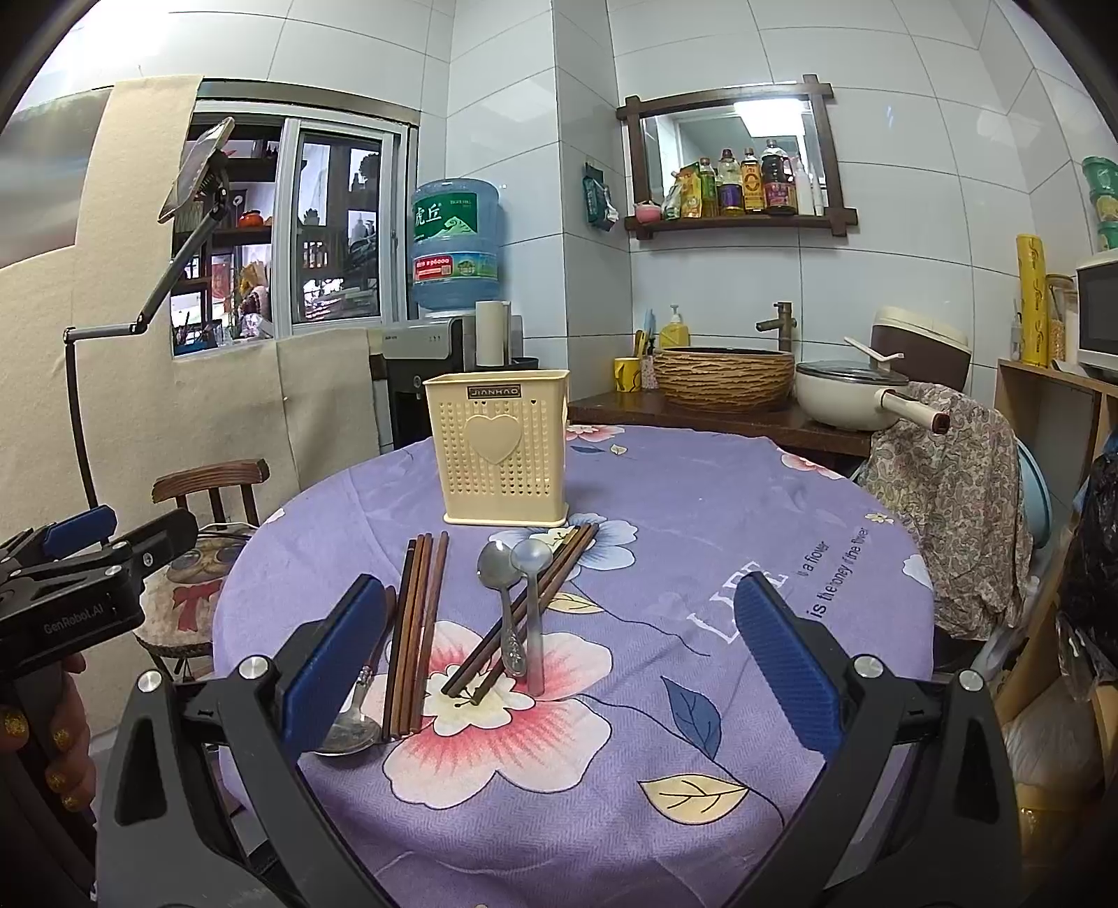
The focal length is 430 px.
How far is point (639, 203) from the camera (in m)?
1.292
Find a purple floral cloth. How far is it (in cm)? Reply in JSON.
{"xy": [699, 559], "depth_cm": 35.7}
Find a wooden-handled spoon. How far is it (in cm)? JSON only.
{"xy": [352, 719], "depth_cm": 17.9}
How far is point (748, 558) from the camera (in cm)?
34.7
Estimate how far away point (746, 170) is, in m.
1.006
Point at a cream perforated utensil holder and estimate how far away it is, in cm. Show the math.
Location: (500, 450)
Edges: (435, 448), (564, 448)
Size in pixels = 564 - 435 = 129 px
True size ≈ 13.2 cm
Depth = focal length * true size / size in pixels = 430 * 13.2 / 129 = 44.0 cm
